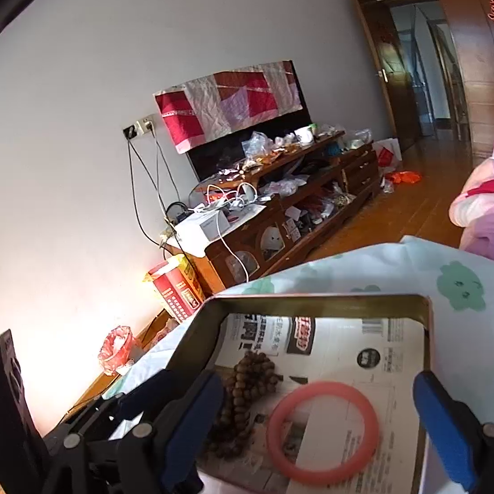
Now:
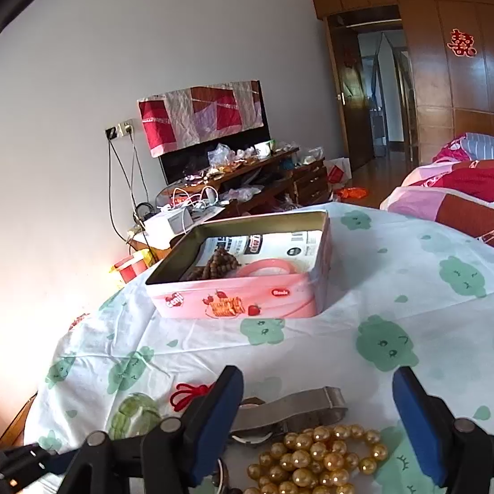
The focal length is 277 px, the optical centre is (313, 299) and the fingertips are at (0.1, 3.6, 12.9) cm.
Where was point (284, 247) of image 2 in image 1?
[352, 346]
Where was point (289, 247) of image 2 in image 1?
[360, 346]
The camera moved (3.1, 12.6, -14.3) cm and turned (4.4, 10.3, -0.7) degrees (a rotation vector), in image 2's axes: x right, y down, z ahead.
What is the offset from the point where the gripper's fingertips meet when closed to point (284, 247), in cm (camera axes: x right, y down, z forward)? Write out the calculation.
Match in image 1: (352, 346)
Lens distortion: small
Without the rotation = (352, 346) rotated by (-4.4, -10.3, 0.7) degrees = (301, 368)
Disparity in y = 368 - 247 = 121 px
Pixels from centre = 368 - 299 = 69 px
Depth = (focal length × move down - pixels from centre × move ahead) / disparity = (277 × 12.6 - 69 × (-14.3)) / 121 = (3490.2 - (-986.7)) / 121 = 4476.9 / 121 = 37.0 cm
Right of the camera ≈ -3.9 cm
Down from the camera ≈ -7.1 cm
From the fingertips = (right, down, depth) - fingertips = (-3.9, -7.1, 37.0) - (0.1, 3.6, 12.9) = (-4.0, -10.7, 24.1) cm
Between the fingers? no
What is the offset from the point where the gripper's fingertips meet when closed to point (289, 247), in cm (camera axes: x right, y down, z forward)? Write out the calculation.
Match in image 1: (360, 346)
Lens distortion: small
Without the rotation = (360, 346) rotated by (-4.4, -10.3, 0.7) degrees = (309, 368)
Disparity in y = 368 - 247 = 121 px
Pixels from centre = 368 - 299 = 69 px
Depth = (focal length × move down - pixels from centre × move ahead) / disparity = (277 × 12.6 - 69 × (-14.3)) / 121 = (3490.2 - (-986.7)) / 121 = 4476.9 / 121 = 37.0 cm
Right of the camera ≈ -3.3 cm
Down from the camera ≈ -7.1 cm
From the fingertips = (right, down, depth) - fingertips = (-3.3, -7.1, 37.0) - (0.1, 3.6, 12.9) = (-3.4, -10.7, 24.1) cm
Between the fingers? no
